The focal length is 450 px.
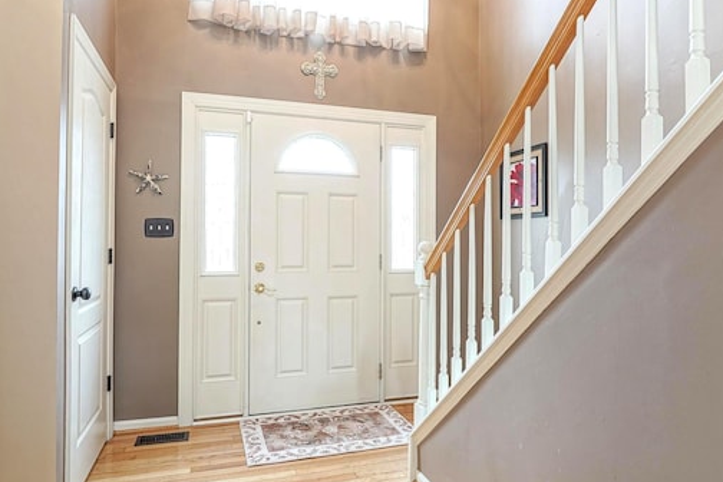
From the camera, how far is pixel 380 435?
9.29 feet

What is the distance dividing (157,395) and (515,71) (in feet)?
10.7

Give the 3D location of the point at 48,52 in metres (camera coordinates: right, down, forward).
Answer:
(-1.21, -0.73, 1.74)

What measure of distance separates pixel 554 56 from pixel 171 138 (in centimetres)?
240

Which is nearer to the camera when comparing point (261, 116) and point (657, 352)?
point (657, 352)

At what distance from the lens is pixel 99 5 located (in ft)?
8.00

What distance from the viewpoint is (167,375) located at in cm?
296

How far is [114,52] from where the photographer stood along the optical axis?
282cm

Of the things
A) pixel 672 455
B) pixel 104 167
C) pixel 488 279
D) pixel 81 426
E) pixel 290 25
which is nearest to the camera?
pixel 672 455

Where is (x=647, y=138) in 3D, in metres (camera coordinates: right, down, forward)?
(0.71, -0.26, 1.11)

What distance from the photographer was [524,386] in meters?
1.55

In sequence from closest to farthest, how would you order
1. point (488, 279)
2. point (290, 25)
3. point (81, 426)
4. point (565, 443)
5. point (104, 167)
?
point (565, 443)
point (488, 279)
point (81, 426)
point (104, 167)
point (290, 25)

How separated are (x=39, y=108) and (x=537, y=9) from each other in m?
2.88

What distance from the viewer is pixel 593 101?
2.45 m

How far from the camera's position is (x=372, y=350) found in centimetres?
336

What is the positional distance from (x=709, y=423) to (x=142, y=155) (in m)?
3.04

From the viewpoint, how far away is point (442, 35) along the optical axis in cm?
351

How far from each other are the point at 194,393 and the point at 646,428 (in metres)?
2.66

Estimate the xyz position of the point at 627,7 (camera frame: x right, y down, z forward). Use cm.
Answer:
(136, -119, 227)

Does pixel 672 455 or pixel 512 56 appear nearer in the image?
pixel 672 455

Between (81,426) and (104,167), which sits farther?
(104,167)

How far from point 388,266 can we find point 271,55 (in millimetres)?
1720

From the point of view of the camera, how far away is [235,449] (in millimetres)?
2641
